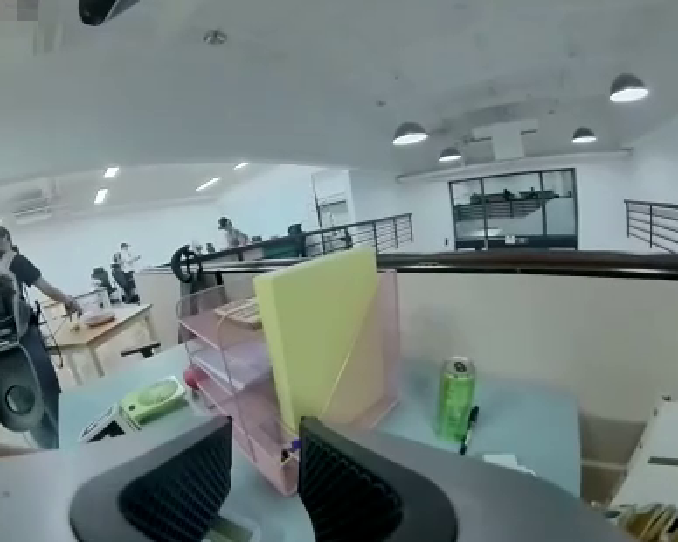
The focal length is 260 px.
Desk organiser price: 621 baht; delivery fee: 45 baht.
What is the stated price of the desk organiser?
The stated price of the desk organiser is 621 baht.

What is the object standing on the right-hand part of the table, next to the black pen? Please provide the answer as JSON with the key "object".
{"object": "green drink can"}

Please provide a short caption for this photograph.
A robotic gripper faces a pink mesh organiser on a table in a bright, open workspace.

I'm trying to figure out how much farther back pixel (151, 109) is than the green can @ (456, 399). Any idea? Answer in feet. Reply in plain English.
5.4 ft behind.

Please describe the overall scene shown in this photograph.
The photograph shows a bright indoor workspace with white walls, hanging lamps and dark railings, viewed from above a light blue-green table. A pink mesh organiser holding a large yellow item stands on the table among several small objects, with the two dark gripper fingers in the foreground. Several people are visible in the background on the left, near other work areas.

Looking at this photo, what's the depth of pixel (194, 273)? Answer in feet. Reply in plain English.
Approximately 3.4 ft.

